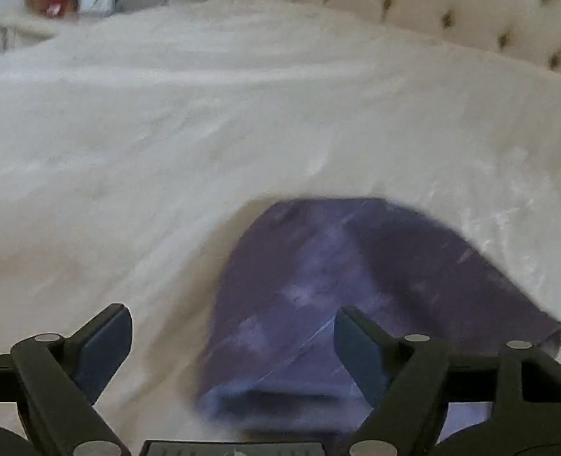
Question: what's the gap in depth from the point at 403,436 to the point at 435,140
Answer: Looks like 53.8cm.

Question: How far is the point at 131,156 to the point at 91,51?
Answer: The distance is about 33.1cm.

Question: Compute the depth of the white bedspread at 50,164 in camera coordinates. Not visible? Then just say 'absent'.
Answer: 35.7cm.

